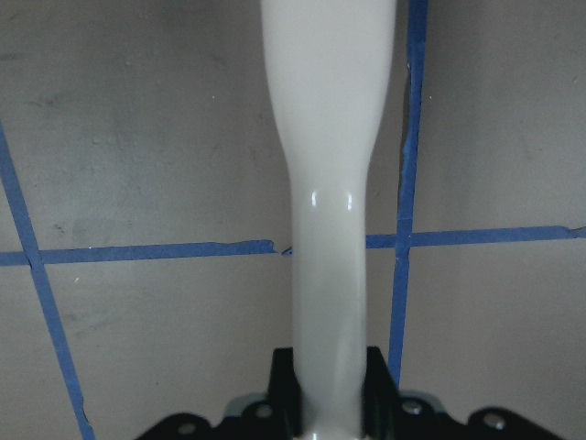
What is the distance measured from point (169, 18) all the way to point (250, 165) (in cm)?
8.7

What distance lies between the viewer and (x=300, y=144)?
13.6cm

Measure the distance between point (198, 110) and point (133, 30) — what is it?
0.050 metres

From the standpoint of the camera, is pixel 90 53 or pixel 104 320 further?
pixel 104 320

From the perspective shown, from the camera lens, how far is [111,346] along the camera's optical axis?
0.982ft

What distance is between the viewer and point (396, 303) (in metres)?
0.292

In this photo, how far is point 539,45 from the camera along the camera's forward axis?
8.96 inches

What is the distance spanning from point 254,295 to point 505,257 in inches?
6.64

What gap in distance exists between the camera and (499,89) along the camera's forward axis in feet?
0.774

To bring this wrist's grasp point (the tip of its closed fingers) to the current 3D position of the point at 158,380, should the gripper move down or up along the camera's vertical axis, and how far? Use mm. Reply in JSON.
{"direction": "down", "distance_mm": 59}

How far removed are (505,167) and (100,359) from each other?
300mm

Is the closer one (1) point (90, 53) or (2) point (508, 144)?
(1) point (90, 53)

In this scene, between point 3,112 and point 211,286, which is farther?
point 211,286

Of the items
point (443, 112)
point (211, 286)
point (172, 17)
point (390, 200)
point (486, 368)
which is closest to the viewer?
point (172, 17)

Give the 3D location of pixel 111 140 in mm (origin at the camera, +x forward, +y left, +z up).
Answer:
(242, 104, 46)

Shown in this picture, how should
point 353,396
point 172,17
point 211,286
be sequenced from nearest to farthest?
point 353,396, point 172,17, point 211,286

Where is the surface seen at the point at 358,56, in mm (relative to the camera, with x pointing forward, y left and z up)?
(133, -20, 52)

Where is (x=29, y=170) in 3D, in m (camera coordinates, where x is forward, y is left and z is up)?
(0.247, 0.154, 0.030)

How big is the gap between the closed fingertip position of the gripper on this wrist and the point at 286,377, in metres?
0.030

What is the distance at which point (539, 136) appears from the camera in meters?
0.248

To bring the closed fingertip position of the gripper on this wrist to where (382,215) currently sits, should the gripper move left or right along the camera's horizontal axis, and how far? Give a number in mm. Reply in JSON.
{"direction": "right", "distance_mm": 43}

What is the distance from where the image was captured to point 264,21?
0.443 ft

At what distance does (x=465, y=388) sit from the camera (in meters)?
0.325

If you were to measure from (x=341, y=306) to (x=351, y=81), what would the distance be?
7.1 centimetres

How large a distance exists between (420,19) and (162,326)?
0.248 m

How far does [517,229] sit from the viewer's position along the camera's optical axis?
272mm

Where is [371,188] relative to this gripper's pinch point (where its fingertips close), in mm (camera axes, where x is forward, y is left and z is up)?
(97, -34, 78)
